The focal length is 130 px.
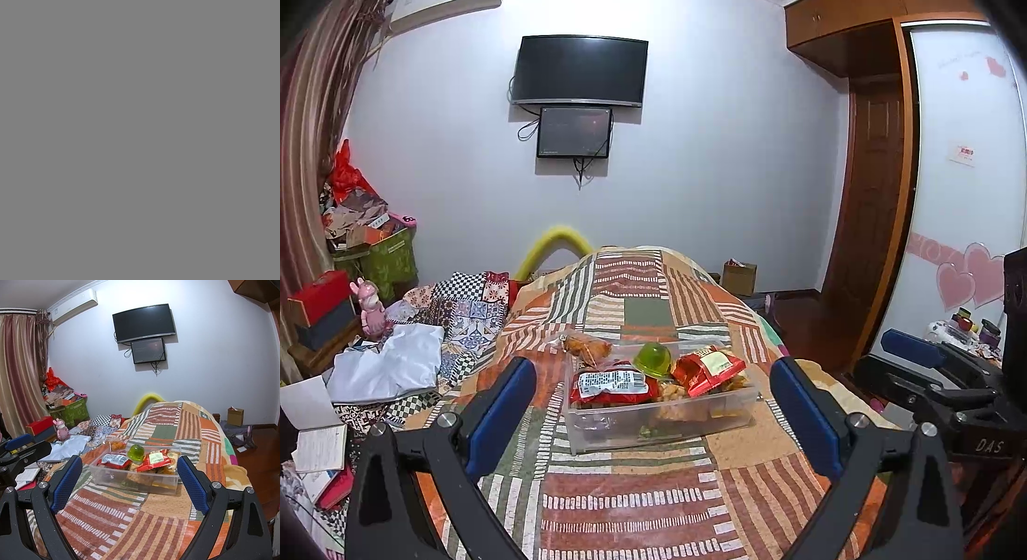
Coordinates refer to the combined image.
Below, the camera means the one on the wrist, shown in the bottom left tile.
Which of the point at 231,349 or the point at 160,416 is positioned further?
the point at 231,349

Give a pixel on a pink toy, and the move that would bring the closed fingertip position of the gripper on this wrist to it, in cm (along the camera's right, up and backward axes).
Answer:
(61,428), offset (-70.6, -4.1, -94.8)

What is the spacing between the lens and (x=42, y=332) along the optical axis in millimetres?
1414

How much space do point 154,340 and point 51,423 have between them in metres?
1.435

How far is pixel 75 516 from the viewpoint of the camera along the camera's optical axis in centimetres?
24.3

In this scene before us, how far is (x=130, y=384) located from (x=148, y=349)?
51.7 cm

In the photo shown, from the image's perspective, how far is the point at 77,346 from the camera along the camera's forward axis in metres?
1.624

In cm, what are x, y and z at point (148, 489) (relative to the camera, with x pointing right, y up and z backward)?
(2.4, -18.6, -32.3)

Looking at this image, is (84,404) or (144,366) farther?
(84,404)

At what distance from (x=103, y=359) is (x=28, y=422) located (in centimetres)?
137.9

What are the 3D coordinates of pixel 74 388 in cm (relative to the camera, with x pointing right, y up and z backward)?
(-105.3, 51.0, -191.9)

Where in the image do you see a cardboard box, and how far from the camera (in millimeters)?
(235, 416), 1224 millimeters

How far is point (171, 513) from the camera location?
0.246 metres

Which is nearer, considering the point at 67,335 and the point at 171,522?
the point at 171,522

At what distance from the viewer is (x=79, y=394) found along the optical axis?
188.9 centimetres

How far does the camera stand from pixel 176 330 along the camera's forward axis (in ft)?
4.261

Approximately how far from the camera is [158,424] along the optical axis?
68.8 cm

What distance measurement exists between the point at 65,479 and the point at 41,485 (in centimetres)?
1.9

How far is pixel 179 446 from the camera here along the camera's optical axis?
1.724ft
